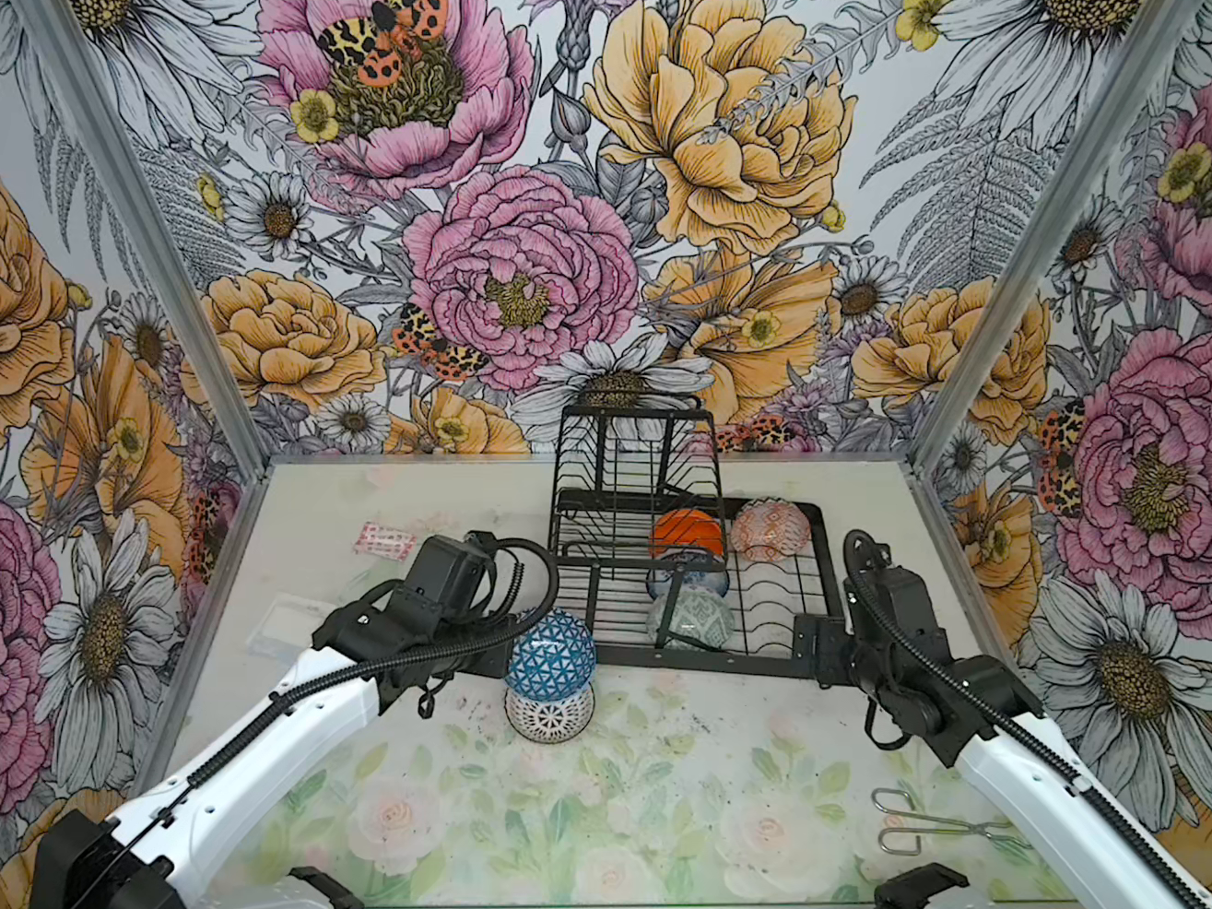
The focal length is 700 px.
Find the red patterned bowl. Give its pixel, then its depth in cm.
(768, 526), 109.8 cm
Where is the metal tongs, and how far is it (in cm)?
(875, 792), 86.8 cm
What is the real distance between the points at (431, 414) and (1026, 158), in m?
0.919
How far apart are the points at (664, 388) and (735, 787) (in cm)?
63.0
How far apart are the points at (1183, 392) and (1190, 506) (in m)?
0.124
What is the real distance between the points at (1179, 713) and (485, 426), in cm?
100.8
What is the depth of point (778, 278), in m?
1.022
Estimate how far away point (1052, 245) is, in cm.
94.4
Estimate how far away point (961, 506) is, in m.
1.178
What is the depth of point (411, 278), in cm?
101.2
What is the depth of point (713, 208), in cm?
94.6
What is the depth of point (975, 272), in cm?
101.0
